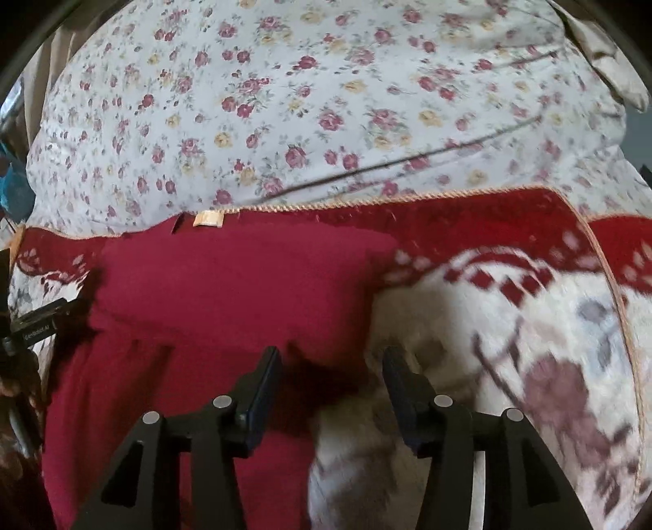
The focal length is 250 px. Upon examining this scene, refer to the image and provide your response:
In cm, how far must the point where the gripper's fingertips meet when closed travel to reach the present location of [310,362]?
3.5

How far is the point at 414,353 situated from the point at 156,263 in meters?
0.256

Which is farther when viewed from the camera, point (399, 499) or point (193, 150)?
point (193, 150)

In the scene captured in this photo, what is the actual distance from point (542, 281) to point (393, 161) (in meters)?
0.212

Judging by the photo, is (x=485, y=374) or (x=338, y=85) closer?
(x=485, y=374)

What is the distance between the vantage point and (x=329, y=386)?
0.158m

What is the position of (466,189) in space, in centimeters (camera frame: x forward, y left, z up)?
(26.5, -17.6, 12.6)

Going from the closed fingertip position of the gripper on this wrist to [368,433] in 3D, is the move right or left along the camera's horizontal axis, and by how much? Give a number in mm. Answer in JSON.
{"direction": "right", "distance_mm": 24}

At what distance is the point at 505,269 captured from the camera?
196mm

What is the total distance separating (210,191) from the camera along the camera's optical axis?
0.302 meters

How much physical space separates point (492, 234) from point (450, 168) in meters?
0.098

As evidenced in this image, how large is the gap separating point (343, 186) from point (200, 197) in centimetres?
20.1

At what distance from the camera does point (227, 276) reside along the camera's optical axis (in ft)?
0.625

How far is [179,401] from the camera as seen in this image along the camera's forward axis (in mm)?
143

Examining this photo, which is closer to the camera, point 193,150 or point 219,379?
point 219,379

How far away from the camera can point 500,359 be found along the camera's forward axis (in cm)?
14.5

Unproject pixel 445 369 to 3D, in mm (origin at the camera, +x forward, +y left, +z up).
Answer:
(157, -82, -56)

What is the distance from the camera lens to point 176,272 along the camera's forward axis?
203 millimetres

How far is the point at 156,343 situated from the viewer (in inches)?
6.70

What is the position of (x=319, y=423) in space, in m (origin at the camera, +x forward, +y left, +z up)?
(0.144, 0.005, -0.085)

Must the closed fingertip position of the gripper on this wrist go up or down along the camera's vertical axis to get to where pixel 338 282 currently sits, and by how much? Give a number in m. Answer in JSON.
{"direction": "up", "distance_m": 0.042}

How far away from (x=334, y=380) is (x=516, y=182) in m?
0.332

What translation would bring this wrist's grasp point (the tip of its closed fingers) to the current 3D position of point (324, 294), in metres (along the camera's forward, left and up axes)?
(0.049, 0.003, 0.032)

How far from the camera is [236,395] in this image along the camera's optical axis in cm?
8.1

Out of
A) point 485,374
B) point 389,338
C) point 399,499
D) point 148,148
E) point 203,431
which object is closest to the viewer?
point 203,431

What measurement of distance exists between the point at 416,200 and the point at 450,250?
3.34 inches

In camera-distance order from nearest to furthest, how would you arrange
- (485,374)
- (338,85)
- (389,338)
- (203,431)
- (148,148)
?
1. (203,431)
2. (485,374)
3. (389,338)
4. (338,85)
5. (148,148)
